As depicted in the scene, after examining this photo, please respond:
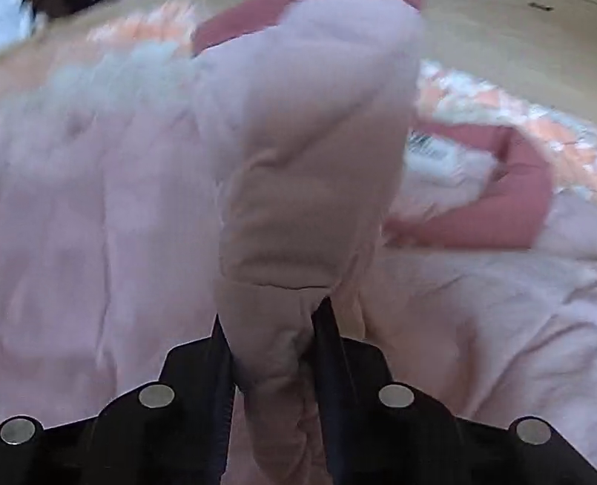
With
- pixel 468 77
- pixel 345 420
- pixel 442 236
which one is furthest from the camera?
pixel 468 77

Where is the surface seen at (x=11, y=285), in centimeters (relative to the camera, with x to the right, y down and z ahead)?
(-15.6, 2.7, 21.3)

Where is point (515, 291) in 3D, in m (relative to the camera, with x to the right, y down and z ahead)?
(0.128, 0.031, 0.247)

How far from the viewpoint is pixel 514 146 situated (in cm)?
34.8

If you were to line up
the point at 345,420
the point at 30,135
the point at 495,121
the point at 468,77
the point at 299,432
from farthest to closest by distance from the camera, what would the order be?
1. the point at 468,77
2. the point at 495,121
3. the point at 30,135
4. the point at 299,432
5. the point at 345,420

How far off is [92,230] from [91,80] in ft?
1.037

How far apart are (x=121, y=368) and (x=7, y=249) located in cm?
11.0

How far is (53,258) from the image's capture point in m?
0.234

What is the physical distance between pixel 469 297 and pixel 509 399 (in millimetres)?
68

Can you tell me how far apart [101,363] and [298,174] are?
15.5 cm

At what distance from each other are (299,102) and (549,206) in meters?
0.280

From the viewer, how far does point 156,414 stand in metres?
0.074

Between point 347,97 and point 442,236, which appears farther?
point 442,236

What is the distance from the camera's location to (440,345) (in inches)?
8.65

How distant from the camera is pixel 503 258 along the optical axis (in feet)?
0.869

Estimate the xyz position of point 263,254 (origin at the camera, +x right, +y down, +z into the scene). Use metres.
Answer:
(-0.007, 0.003, 0.094)

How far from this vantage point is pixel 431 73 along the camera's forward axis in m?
0.535

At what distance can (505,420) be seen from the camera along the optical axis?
0.187 metres

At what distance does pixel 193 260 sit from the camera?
0.253m

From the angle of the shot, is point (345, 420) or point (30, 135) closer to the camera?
point (345, 420)

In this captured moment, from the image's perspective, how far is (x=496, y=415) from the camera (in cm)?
19.0

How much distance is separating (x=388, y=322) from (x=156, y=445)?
0.566 ft

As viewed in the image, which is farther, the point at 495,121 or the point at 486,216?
the point at 495,121
